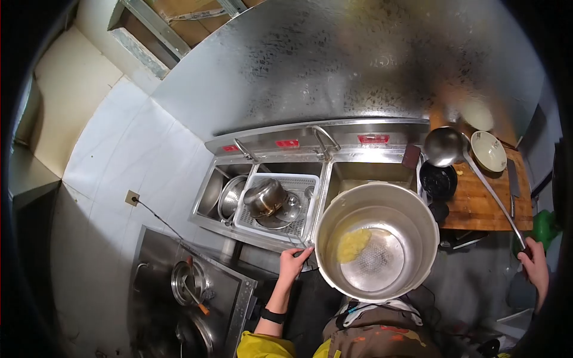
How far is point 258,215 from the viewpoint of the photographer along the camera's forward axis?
2.963ft

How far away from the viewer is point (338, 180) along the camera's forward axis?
3.269 feet

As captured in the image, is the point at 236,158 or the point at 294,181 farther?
the point at 236,158

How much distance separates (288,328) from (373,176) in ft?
4.672

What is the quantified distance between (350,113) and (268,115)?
461 millimetres

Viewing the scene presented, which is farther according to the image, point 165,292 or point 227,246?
point 227,246

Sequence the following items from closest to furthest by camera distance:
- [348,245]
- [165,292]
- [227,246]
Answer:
[348,245] → [165,292] → [227,246]

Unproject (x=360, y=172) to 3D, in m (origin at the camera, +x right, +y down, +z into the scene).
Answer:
(0.362, -0.061, 0.868)

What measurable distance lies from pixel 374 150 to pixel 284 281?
675 millimetres

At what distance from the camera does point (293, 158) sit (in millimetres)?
991

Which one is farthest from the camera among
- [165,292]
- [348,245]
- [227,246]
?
[227,246]

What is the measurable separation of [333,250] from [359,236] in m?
0.117

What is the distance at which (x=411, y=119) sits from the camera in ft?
1.959

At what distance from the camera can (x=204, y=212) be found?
1439 mm

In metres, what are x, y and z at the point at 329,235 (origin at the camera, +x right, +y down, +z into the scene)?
(0.129, 0.159, 0.553)

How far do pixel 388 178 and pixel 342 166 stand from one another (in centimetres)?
25.4

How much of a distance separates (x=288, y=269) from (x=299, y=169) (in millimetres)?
607

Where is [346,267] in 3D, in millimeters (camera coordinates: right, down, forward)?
(212, 302, 597)

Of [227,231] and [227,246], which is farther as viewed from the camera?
[227,246]

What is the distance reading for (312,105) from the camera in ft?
2.769

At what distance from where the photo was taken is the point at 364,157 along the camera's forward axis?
0.786 metres

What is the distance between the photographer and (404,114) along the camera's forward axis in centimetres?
60.4

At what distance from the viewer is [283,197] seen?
0.929 meters
